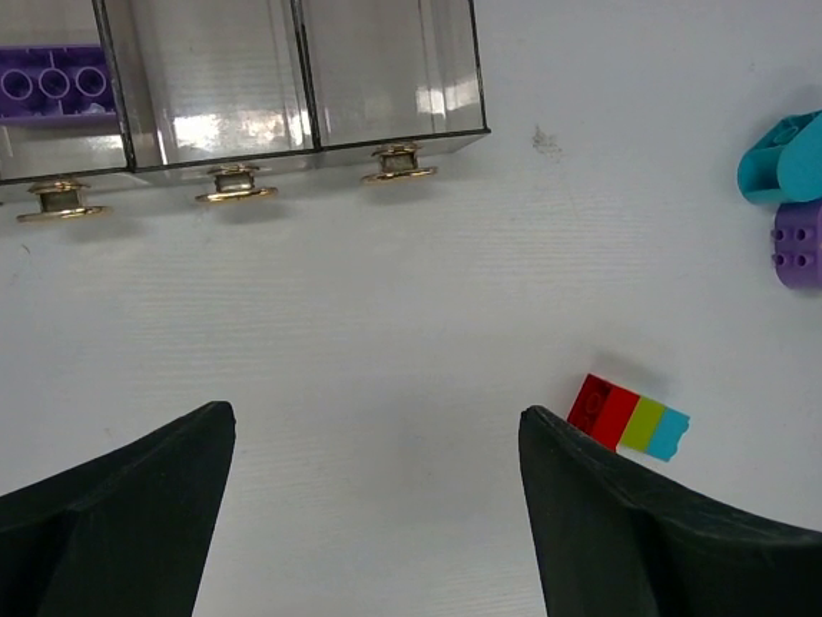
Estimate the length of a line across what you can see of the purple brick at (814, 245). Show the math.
Real span ≈ 5.2 cm
Edge pixels: (814, 202), (814, 288)
Span in pixels = 288 - 202 = 86 px
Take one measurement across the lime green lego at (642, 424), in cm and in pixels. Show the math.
Real span ≈ 3.1 cm
Edge pixels: (632, 447), (654, 401)
Span in pixels = √((654 - 632)² + (447 - 401)²) = 51 px
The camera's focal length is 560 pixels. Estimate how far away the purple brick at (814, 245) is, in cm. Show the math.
Distance from the camera = focal length · real span / span in pixels = 560 · 5.2 / 86 = 33.9 cm
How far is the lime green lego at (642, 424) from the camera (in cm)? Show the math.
Distance from the camera = focal length · real span / span in pixels = 560 · 3.1 / 51 = 34.0 cm
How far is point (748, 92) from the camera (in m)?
0.336
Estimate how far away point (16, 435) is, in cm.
30.4
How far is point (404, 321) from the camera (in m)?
0.328
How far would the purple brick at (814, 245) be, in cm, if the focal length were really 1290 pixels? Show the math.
Distance from the camera = focal length · real span / span in pixels = 1290 · 5.2 / 86 = 78.0 cm
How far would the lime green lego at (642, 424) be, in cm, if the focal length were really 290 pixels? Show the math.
Distance from the camera = focal length · real span / span in pixels = 290 · 3.1 / 51 = 17.6 cm
